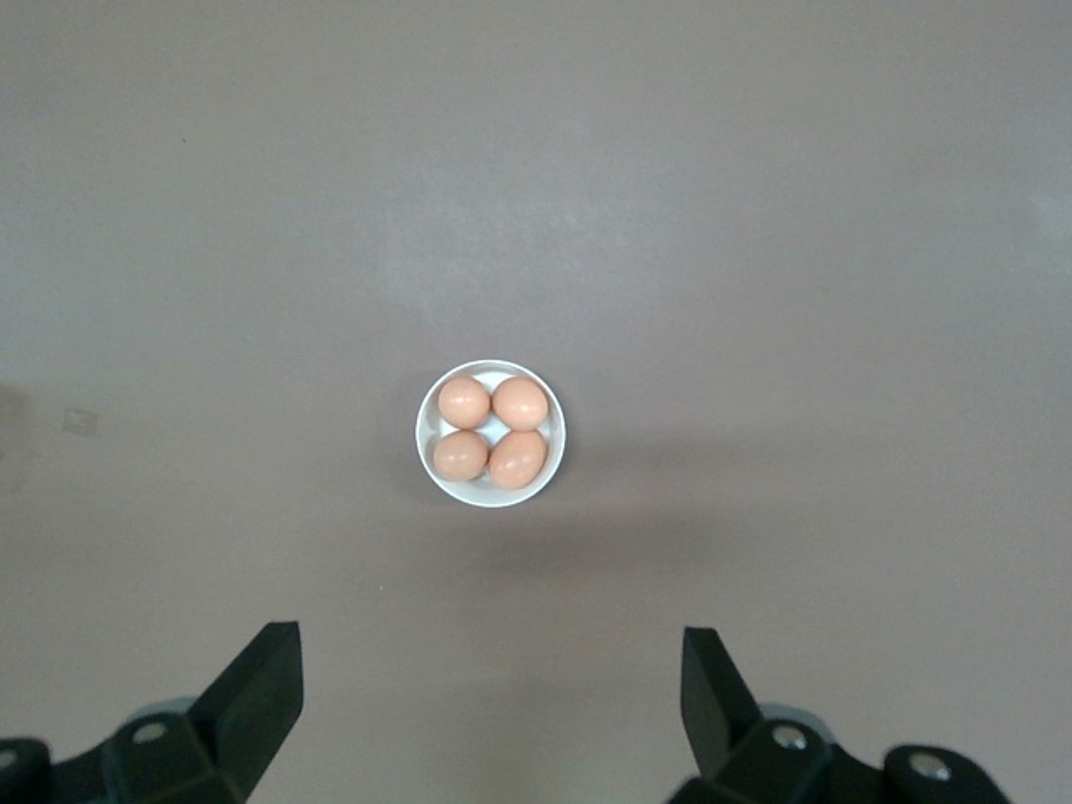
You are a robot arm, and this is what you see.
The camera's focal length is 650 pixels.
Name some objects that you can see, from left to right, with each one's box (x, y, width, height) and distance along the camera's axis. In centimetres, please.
- white bowl: [415, 360, 151, 148], 53.5 cm
- brown egg: [432, 430, 57, 52], 51.6 cm
- brown egg: [437, 377, 54, 52], 50.9 cm
- brown egg: [489, 430, 59, 61], 51.9 cm
- brown egg: [492, 377, 56, 53], 51.1 cm

